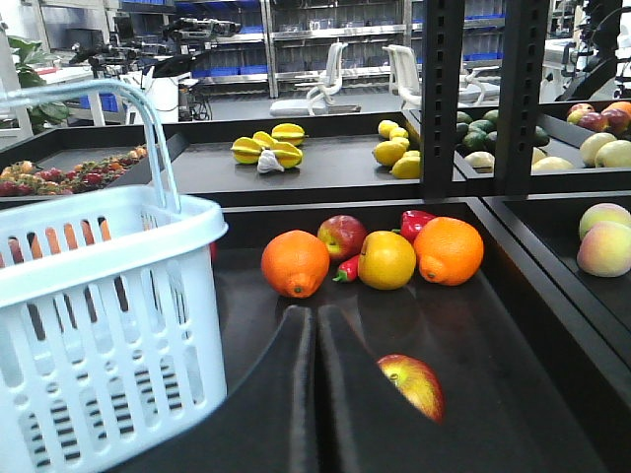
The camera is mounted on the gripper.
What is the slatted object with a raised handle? It is a plastic basket.
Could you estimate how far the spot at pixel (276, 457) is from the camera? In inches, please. 2.4in
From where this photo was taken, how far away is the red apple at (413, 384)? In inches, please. 15.7in
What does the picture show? A gripper reaches over dark trays of colourful fruit, with a white plastic basket on the left and chairs in the background.
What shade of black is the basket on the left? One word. White
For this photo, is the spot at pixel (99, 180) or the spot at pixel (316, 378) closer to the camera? the spot at pixel (316, 378)
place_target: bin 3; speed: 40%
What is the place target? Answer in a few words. Bin 3
